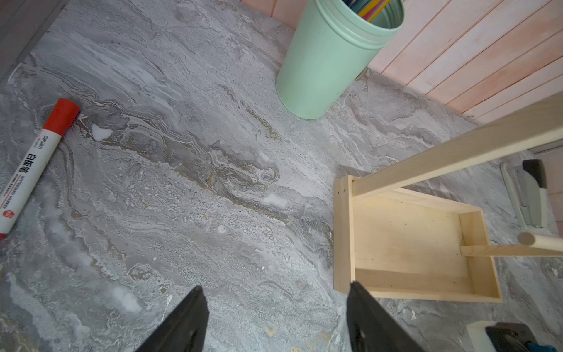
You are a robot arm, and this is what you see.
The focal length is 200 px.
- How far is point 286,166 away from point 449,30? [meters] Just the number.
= 0.399
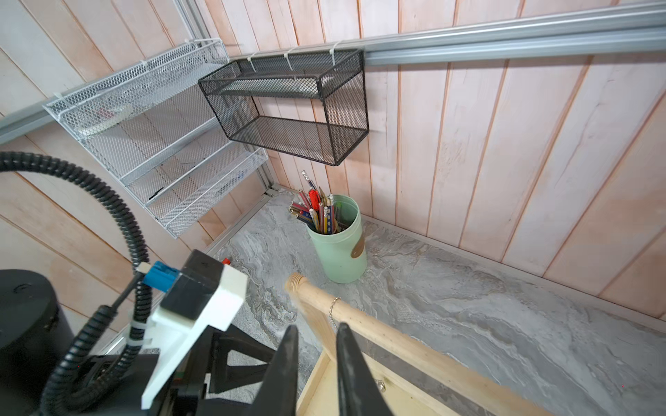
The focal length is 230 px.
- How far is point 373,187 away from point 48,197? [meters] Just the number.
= 0.689
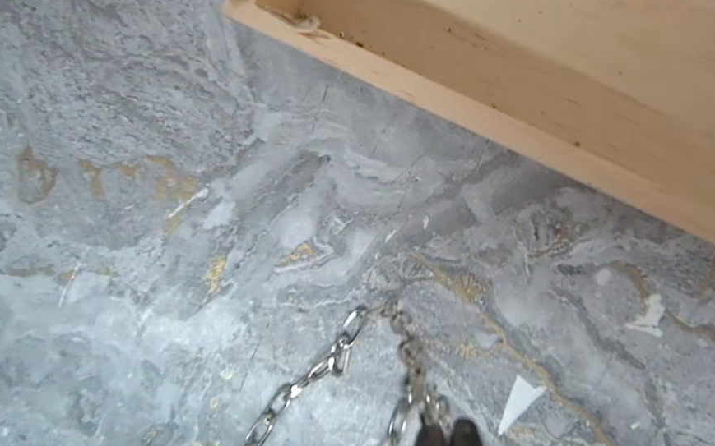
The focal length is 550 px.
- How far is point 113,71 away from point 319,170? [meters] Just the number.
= 0.073
